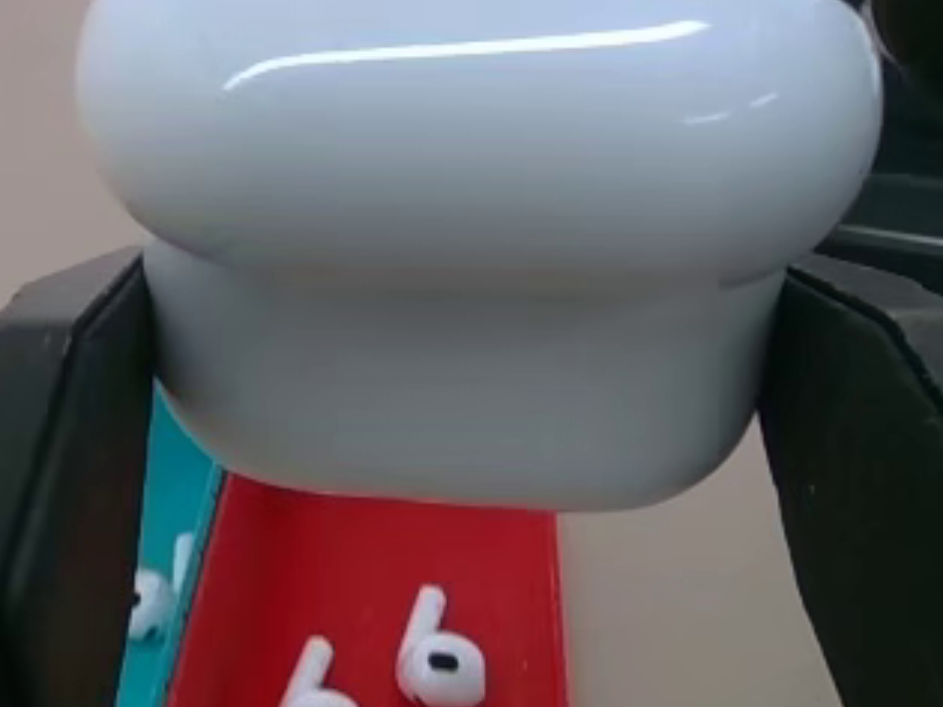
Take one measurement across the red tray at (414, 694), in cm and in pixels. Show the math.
Actual size: about 7.8 cm
Opposite edges: (175, 680), (564, 704)
Apparent size = sqrt((564 - 175)^2 + (704 - 680)^2) = 390 px
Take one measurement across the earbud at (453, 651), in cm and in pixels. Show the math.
Actual size: about 1.7 cm
Opposite edges: (401, 641), (483, 658)
Apparent size = sqrt((483 - 401)^2 + (658 - 641)^2) = 84 px
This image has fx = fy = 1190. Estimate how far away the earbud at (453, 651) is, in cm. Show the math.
Depth = focal length * actual size / apparent size = 1190 * 1.7 / 84 = 24.1 cm
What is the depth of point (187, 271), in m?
0.09
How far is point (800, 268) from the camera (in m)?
0.09
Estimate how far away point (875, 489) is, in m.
0.08
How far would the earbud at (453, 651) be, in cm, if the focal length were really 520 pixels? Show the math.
Depth = focal length * actual size / apparent size = 520 * 1.7 / 84 = 10.5 cm
